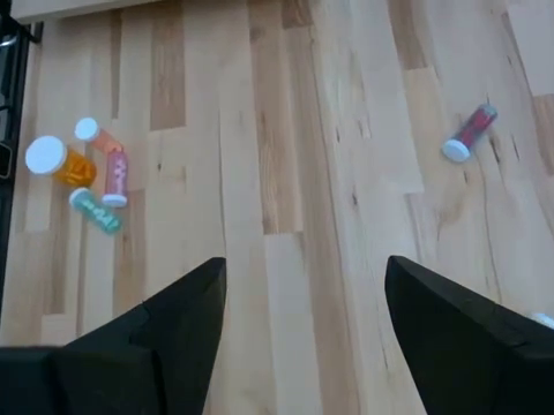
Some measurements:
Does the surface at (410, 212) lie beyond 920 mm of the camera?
no
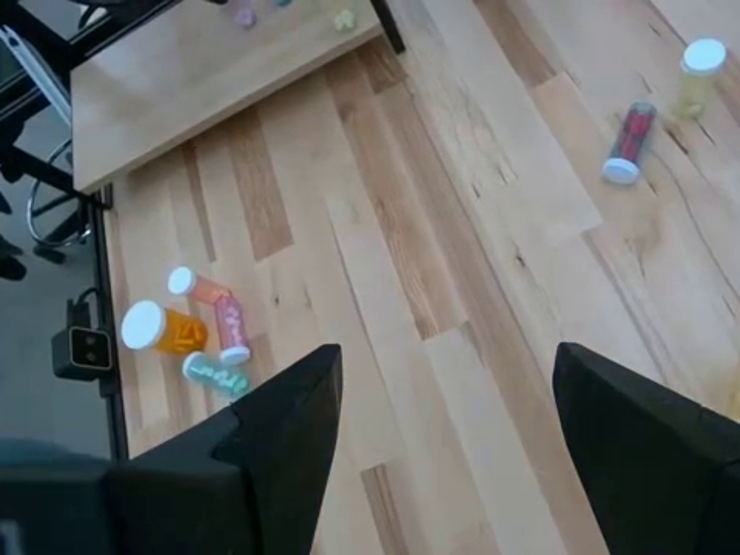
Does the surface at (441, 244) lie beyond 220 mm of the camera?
yes
